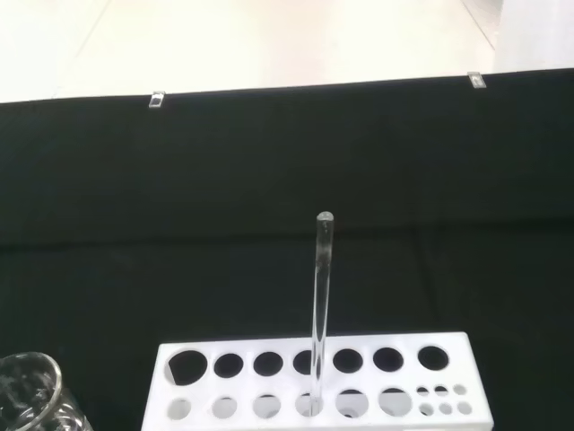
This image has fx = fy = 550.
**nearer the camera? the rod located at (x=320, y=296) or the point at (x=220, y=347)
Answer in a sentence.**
When the rod located at (x=320, y=296) and the point at (x=220, y=347) are compared by distance to the camera, the closer is the rod located at (x=320, y=296).

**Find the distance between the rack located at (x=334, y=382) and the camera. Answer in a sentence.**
The estimated depth of the rack located at (x=334, y=382) from the camera is 38 cm.

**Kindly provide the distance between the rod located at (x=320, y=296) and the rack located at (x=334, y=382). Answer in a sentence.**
The rod located at (x=320, y=296) and the rack located at (x=334, y=382) sit about 10 cm from each other.

